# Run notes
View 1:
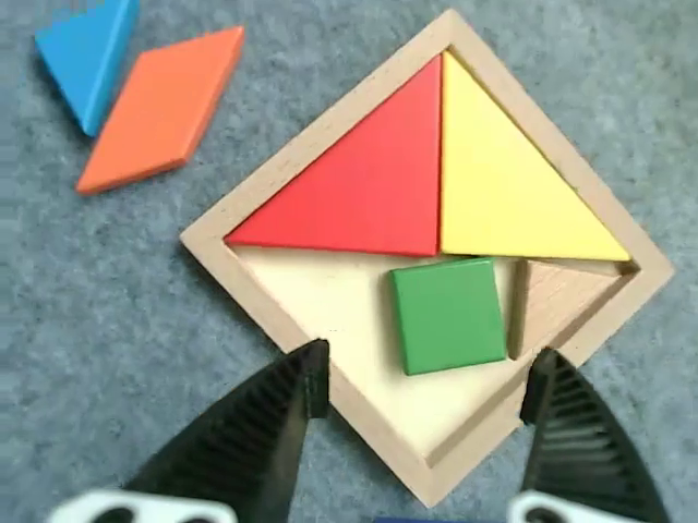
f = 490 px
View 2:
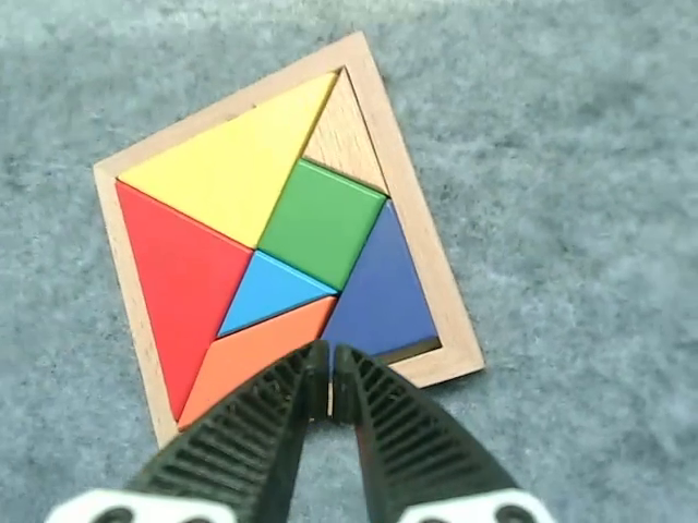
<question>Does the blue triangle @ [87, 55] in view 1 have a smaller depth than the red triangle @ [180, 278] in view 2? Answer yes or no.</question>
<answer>yes</answer>
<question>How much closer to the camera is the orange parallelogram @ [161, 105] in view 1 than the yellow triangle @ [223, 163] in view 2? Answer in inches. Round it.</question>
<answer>1 inch</answer>
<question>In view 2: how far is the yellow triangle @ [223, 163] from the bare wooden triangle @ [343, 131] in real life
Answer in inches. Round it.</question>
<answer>2 inches</answer>
